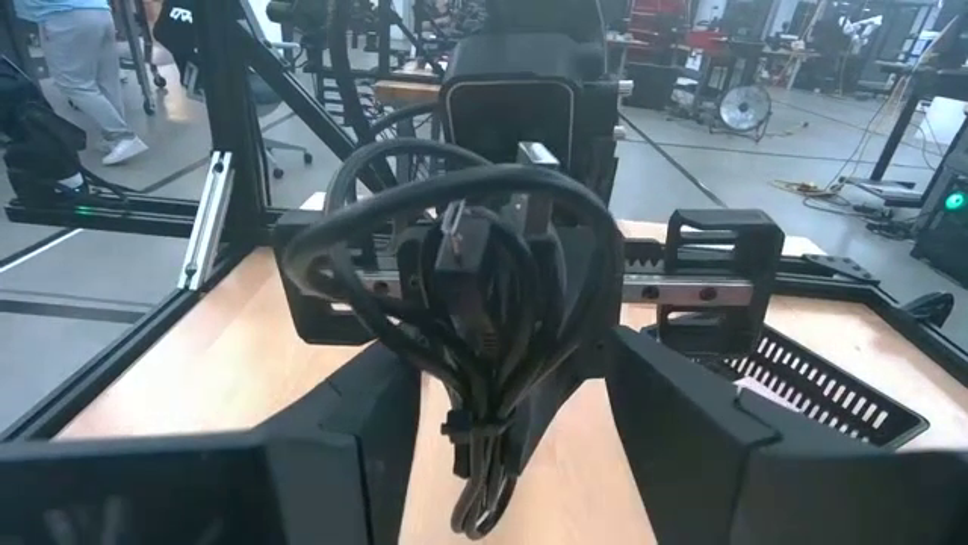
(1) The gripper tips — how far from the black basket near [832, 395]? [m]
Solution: 0.359 m
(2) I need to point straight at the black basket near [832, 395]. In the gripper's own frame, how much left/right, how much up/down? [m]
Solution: right by 0.247 m; down by 0.156 m
